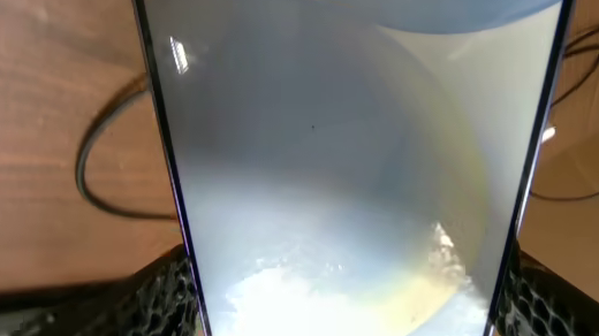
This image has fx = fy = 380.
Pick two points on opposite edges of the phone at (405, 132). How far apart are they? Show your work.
Actual span ≈ 7.5 cm
Edges: (161, 132), (540, 132)
Span in pixels = 540 - 161 = 379 px
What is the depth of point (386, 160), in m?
0.077
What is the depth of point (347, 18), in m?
0.066
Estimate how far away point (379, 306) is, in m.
0.093
